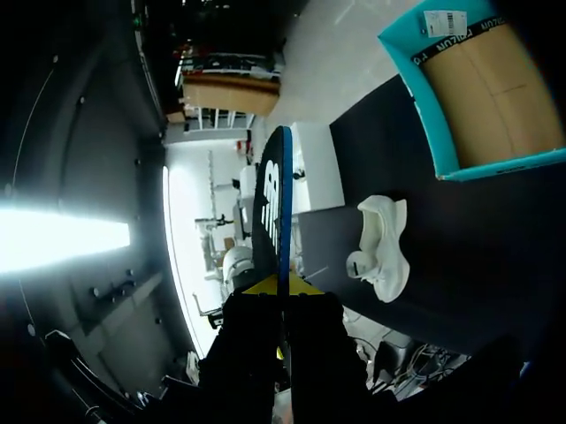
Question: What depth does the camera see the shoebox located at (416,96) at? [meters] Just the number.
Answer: 0.195

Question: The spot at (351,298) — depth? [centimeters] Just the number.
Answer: 60.9

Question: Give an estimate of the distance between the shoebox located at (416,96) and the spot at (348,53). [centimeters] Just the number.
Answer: 174.6

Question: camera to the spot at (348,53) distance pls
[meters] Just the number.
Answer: 1.265

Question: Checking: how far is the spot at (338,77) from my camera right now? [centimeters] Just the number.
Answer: 149.7

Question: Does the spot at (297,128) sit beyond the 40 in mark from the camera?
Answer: nope

